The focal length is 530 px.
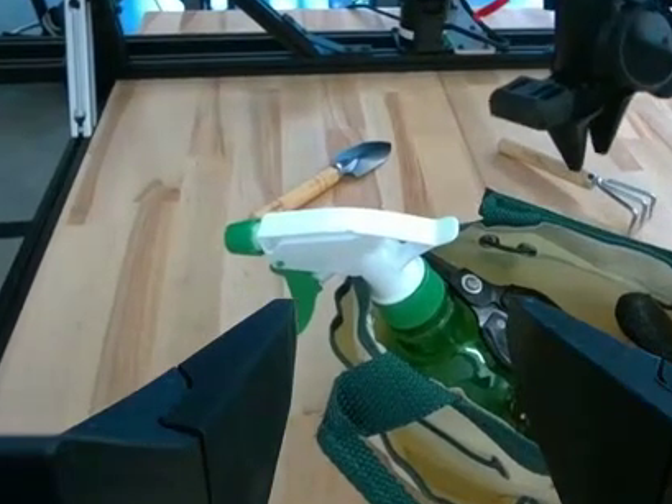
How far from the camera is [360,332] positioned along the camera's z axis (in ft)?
0.74

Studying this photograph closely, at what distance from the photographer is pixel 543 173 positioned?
0.50 meters

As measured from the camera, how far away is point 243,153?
0.52m

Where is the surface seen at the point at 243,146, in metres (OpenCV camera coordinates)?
(-0.089, -0.103, 0.524)

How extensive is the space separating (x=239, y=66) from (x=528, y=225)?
1.522 ft

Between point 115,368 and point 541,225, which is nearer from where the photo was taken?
point 541,225

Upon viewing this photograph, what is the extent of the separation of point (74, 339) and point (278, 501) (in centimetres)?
18.1

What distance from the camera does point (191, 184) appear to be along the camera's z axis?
484 mm

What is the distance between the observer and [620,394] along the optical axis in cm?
6.9

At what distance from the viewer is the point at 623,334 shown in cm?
23.2

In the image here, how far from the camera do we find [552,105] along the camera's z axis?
364mm

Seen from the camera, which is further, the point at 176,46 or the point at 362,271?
the point at 176,46

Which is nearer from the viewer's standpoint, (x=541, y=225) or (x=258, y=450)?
(x=258, y=450)

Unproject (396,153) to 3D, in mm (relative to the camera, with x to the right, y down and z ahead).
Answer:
(60, -96, 518)

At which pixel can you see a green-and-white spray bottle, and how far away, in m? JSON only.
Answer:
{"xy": [365, 255], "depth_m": 0.209}

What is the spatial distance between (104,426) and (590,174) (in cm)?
49.2

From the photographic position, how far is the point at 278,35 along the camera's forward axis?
0.58 meters

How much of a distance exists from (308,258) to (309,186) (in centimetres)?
25.7
